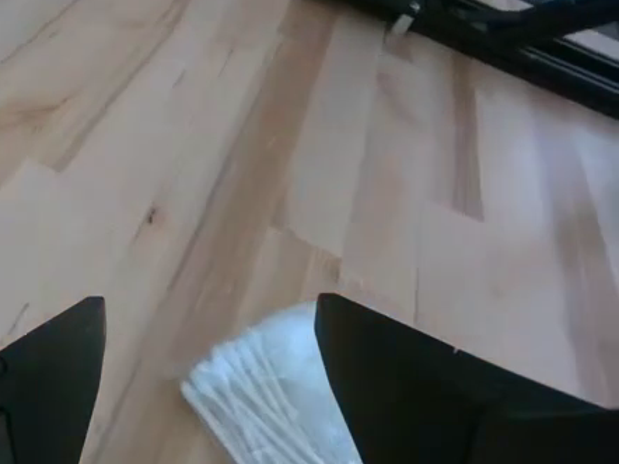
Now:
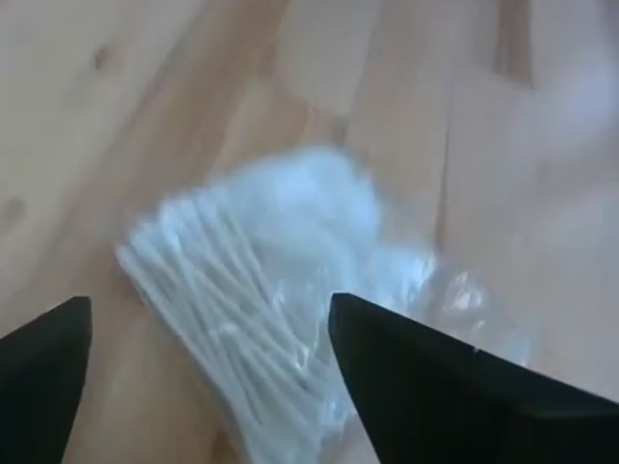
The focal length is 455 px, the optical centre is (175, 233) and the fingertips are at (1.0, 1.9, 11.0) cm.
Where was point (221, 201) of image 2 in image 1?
[256, 346]
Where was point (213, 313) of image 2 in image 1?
[254, 435]
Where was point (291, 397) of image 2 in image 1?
out of view
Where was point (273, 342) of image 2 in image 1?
[300, 458]
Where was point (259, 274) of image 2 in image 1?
[286, 404]
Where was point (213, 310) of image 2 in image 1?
[254, 433]
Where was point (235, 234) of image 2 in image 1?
[267, 373]
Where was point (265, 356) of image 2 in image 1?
out of view
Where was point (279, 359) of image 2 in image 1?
out of view
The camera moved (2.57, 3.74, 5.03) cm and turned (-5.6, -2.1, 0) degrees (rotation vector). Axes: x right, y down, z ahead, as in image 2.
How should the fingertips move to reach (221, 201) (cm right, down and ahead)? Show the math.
In image 1: (256, 346)
Lens distortion: small
Without the rotation = (256, 346) rotated by (5.6, 2.1, 0) degrees = (272, 300)
Shift in y = 300 - 201 = 99 px
Pixels from centre = 300 - 233 = 67 px
Depth = (focal length * move down - pixels from centre * move ahead) / shift = (455 * 3.74 - 67 * 5.03) / 99 = (1701.7 - 337.01) / 99 = 1364.69 / 99 = 13.8 cm
Right of the camera = (x - centre x) * depth / focal length = (221 - 175) * 13.8 / 455 = 1.4 cm
Down from the camera = (y - centre y) * depth / focal length = (201 - 233) * 13.8 / 455 = -1.0 cm
Offset = (right, down, depth) - fingertips = (1.4, -1.0, 13.8) - (1.0, 1.9, 11.0) = (0.4, -2.9, 2.8) cm
Between the fingers? no
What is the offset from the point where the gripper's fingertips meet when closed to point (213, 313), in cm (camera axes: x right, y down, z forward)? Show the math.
In image 1: (254, 435)
Lens distortion: small
Without the rotation = (254, 435) rotated by (5.6, 2.1, 0) degrees = (268, 385)
Shift in y = 385 - 313 = 72 px
Pixels from centre = 385 - 233 = 152 px
Depth = (focal length * move down - pixels from centre * move ahead) / shift = (455 * 3.74 - 152 * 5.03) / 72 = (1701.7 - 764.56) / 72 = 937.14 / 72 = 13.0 cm
Right of the camera = (x - centre x) * depth / focal length = (213 - 175) * 13.0 / 455 = 1.1 cm
Down from the camera = (y - centre y) * depth / focal length = (313 - 233) * 13.0 / 455 = 2.3 cm
Offset = (right, down, depth) - fingertips = (1.1, 2.3, 13.0) - (1.0, 1.9, 11.0) = (0.1, 0.4, 2.0) cm
Between the fingers? no
